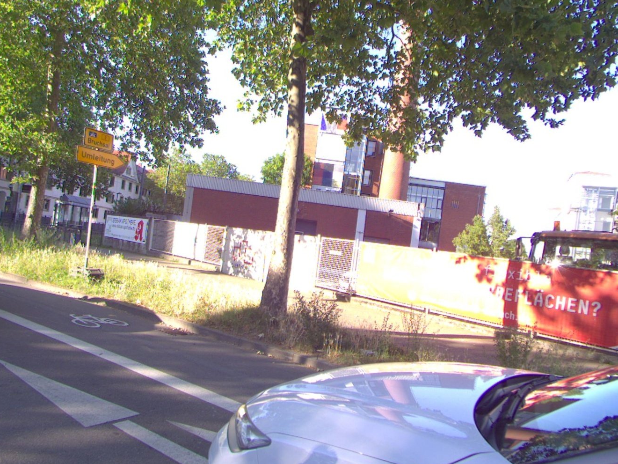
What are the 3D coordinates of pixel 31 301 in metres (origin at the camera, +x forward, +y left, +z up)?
(7.96, 4.89, -1.18)

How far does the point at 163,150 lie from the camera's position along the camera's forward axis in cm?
1877

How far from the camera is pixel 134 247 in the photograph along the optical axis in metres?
24.3

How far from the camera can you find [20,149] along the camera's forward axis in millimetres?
14209

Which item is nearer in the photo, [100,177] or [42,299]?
[42,299]

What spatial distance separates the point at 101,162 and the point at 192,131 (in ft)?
25.9

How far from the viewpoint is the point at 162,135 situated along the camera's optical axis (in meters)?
19.2

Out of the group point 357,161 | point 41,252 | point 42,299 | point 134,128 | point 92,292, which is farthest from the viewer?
point 357,161

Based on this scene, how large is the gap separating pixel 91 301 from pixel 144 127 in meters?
13.3

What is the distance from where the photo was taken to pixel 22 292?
8737mm

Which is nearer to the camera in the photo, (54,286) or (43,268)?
(54,286)

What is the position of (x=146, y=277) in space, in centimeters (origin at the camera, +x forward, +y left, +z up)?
(1184, 423, -113)

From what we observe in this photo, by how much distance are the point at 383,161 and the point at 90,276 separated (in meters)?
48.6

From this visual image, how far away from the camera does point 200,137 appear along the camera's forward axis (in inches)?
723

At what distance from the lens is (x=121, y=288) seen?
8.97 meters

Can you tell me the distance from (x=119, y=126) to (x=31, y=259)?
11.0 metres

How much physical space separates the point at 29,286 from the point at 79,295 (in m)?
1.65

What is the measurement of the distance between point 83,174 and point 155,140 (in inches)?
1664

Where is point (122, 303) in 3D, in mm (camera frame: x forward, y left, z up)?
(8730, 3581, -1317)

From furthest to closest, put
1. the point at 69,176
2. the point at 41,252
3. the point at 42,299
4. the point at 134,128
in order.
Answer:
the point at 69,176
the point at 134,128
the point at 41,252
the point at 42,299

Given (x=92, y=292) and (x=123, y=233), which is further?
(x=123, y=233)

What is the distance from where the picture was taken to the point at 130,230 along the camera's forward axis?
24.9m

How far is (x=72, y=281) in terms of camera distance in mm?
9941
